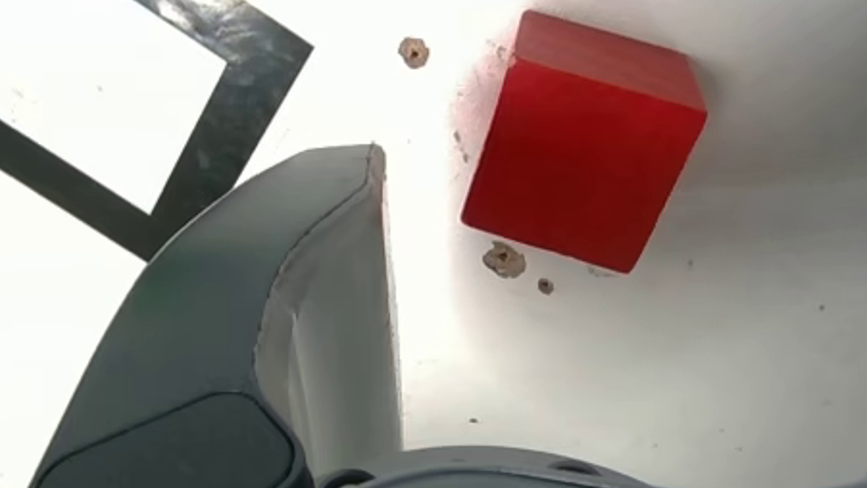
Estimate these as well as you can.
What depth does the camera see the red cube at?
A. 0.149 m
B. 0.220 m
A
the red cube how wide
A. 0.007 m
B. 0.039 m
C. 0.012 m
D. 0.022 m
B
